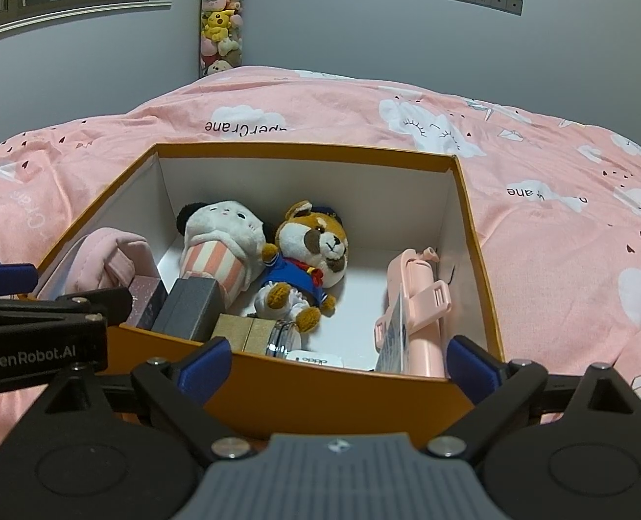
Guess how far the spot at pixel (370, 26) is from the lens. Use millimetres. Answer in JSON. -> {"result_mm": 1705}
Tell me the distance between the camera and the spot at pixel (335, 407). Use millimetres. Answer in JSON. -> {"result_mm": 162}
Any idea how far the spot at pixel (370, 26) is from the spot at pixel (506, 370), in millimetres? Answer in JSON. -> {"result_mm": 2089}
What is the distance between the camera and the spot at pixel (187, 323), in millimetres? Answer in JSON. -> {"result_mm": 220}
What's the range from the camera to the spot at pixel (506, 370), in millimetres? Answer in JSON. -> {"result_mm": 91}
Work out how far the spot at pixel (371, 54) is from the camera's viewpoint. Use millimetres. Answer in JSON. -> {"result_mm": 1792}
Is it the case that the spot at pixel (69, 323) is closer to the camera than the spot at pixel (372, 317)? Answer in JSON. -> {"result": true}
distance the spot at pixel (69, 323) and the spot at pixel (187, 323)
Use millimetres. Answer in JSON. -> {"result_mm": 122}
